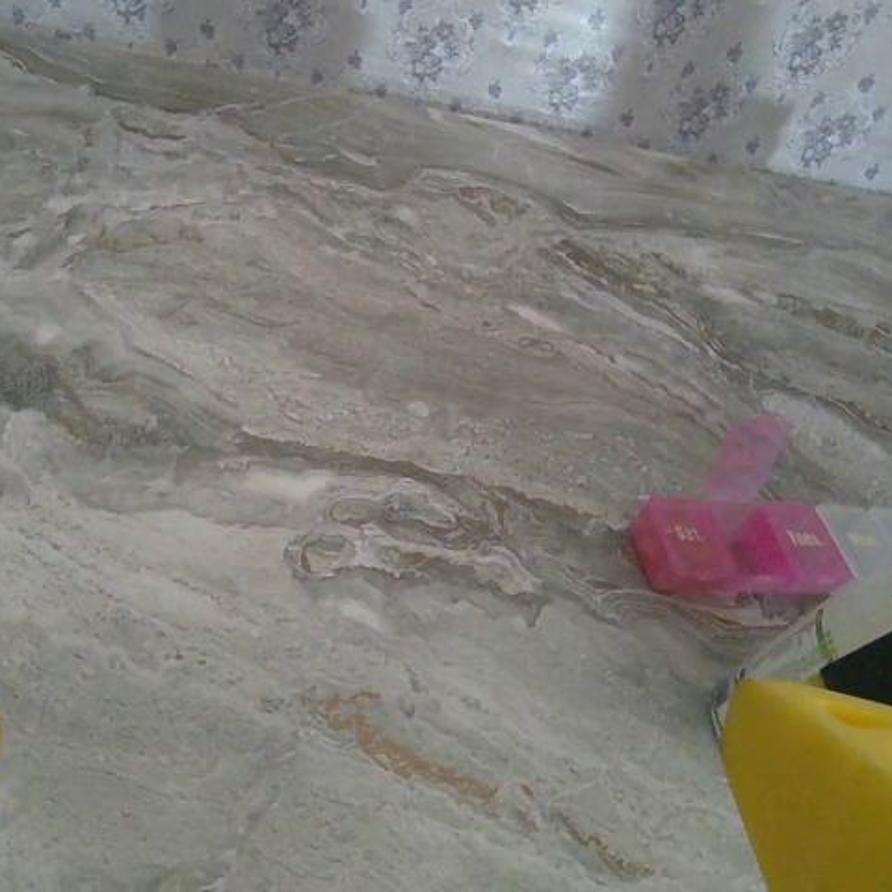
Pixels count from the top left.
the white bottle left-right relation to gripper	right
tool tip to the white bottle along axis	4.0 inches
